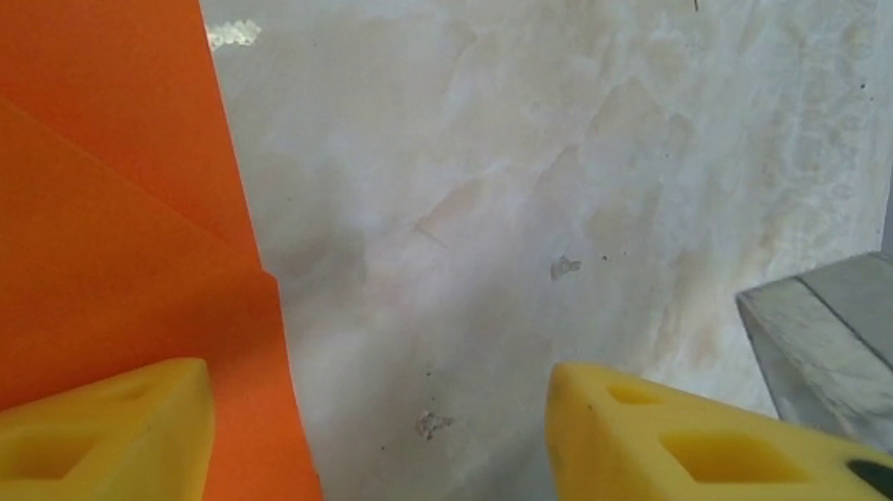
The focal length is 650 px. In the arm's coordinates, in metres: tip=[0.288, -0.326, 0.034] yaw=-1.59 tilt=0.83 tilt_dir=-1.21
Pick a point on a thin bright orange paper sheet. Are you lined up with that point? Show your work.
Thin bright orange paper sheet: at (57, 240)
Spot straight below the gripper: (297, 347)
Offset right in the picture ~ -0.037 m
Offset up in the picture ~ 0.026 m
Picture right, in the arm's axes = (cos(yaw), sin(yaw)) = (cos(-1.59), sin(-1.59)) = (-0.019, -1.000)
Picture up, in the arm's axes = (-sin(yaw), cos(yaw)) = (1.000, -0.019)
Move = offset right * picture right + offset up * picture up = -0.037 * (-0.019, -1.000) + 0.026 * (1.000, -0.019) = (0.027, 0.037) m
New position = tip + move = (0.288, -0.326) + (0.027, 0.037) = (0.315, -0.289) m
Distance to move = sqrt(0.027**2 + 0.037**2) = 0.046 m
Lined up (within 0.02 m)? 0.046 >= 0.02, so no
